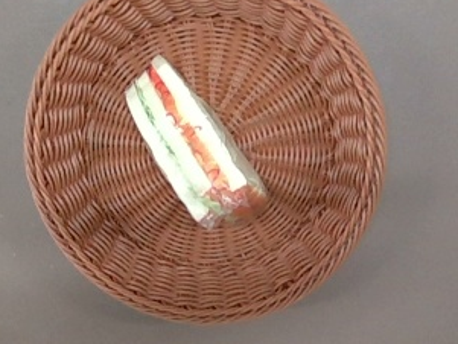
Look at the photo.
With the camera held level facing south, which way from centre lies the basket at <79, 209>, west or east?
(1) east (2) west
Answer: 1
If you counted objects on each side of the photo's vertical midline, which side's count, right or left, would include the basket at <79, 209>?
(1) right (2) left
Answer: 2
